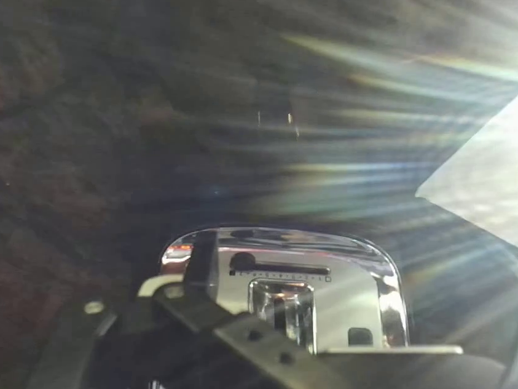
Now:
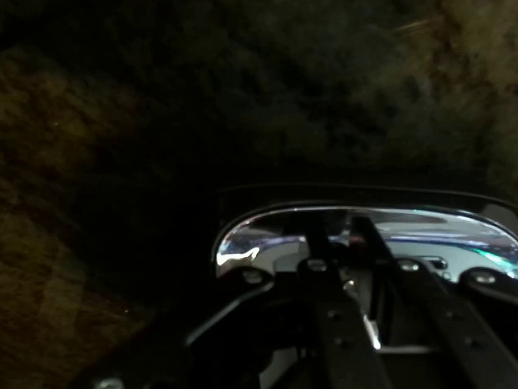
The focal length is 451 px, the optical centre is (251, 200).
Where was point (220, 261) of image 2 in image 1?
[164, 263]
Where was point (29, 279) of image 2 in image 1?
[31, 280]
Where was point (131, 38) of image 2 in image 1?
[107, 107]
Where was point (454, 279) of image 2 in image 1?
[335, 282]
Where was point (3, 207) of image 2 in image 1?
[13, 221]
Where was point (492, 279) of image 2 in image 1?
on the gripper
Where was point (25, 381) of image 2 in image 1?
[24, 370]
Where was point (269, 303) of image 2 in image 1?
on the gripper
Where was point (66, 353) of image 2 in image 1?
hidden
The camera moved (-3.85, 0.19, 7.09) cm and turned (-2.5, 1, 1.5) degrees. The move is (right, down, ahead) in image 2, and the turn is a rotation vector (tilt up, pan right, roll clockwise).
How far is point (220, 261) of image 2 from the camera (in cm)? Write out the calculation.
Same point in image 1: (164, 263)
Lens distortion: small
With the camera's turn undone = (164, 263) rotated by (2.5, -1, -1.5) degrees = (158, 246)
Disparity in x = 158 - 220 = -62 px
Pixels from centre = 158 - 251 = -93 px
Depth = (focal length × move right - pixels from centre × move ahead) / disparity = (451 × (-3.85) - (-93) × 7.09) / (-62) = (-1736.35 - (-659.37)) / (-62) = -1076.98 / (-62) = 17.4 cm
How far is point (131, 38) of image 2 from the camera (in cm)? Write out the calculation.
Same point in image 1: (107, 107)
Lens distortion: small
With the camera's turn undone = (107, 107) rotated by (2.5, -1, -1.5) degrees = (94, 90)
Disparity in y = 90 - 38 = 52 px
Pixels from centre = 90 - 200 = -110 px
Depth = (focal length × move down - pixels from centre × move ahead) / disparity = (451 × 0.19 - (-110) × 7.09) / 52 = (85.69 - (-779.9)) / 52 = 865.59 / 52 = 16.6 cm
